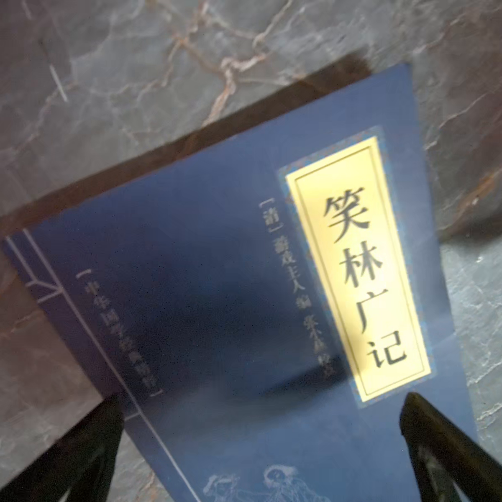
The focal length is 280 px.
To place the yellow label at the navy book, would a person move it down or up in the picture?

Down.

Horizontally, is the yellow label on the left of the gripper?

No.

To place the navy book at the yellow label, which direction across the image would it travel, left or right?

Right.

